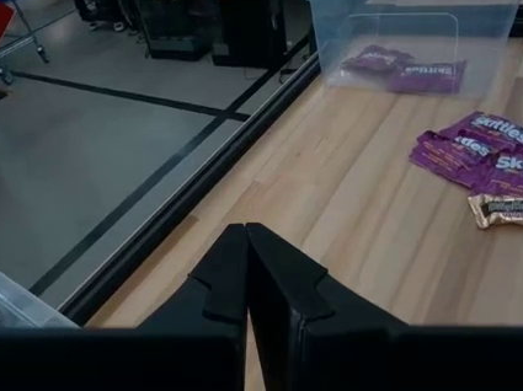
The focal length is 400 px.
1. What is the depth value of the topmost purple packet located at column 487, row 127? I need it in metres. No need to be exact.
0.42 metres or so.
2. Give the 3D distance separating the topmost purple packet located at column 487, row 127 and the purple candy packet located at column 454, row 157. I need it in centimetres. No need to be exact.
roughly 6 centimetres
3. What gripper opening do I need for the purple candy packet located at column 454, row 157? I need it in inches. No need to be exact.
Around 3 inches, I'd say.
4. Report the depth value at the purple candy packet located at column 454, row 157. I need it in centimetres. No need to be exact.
The purple candy packet located at column 454, row 157 sits about 40 centimetres away.
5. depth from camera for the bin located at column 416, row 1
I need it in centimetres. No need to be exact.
Approximately 44 centimetres.
